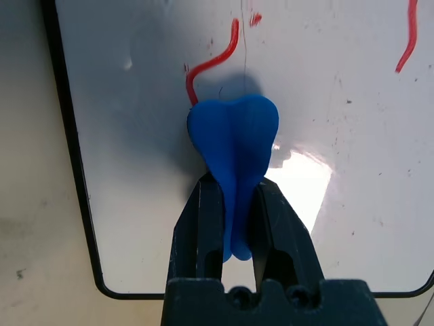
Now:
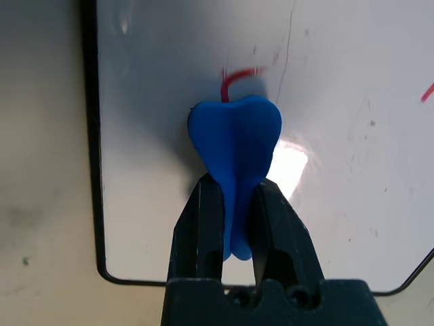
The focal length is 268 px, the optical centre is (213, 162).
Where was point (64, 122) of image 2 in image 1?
[44, 133]
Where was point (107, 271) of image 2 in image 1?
[105, 286]
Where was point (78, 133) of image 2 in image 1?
[58, 143]
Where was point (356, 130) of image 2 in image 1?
[333, 111]
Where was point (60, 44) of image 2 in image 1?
[31, 60]
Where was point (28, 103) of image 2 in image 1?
[9, 118]
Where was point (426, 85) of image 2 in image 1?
[396, 56]
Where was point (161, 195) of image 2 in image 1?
[146, 199]
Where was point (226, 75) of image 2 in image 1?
[188, 70]
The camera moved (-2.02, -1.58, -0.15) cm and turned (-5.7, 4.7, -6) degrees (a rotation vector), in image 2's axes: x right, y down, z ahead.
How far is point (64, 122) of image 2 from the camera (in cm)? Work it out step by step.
Same point in image 1: (44, 133)
Lens distortion: small
Corrected for the turn = (44, 133) rotated by (5.7, -4.7, 6) degrees = (14, 83)
Disparity in x = 14 - 64 = -50 px
Pixels from centre = 14 - 213 = -199 px
Depth = (focal length × move right - pixels from centre × move ahead) / disparity = (268 × (-2.02) - (-199) × (-0.15)) / (-50) = (-541.36 - 29.85) / (-50) = -571.21 / (-50) = 11.4 cm
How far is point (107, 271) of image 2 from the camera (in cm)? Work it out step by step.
Same point in image 1: (105, 286)
Lens distortion: small
Corrected for the turn = (105, 286) rotated by (5.7, -4.7, 6) degrees = (72, 246)
Disparity in x = 72 - 107 = -35 px
Pixels from centre = 72 - 213 = -141 px
Depth = (focal length × move right - pixels from centre × move ahead) / disparity = (268 × (-2.02) - (-141) × (-0.15)) / (-35) = (-541.36 - 21.15) / (-35) = -562.51 / (-35) = 16.1 cm
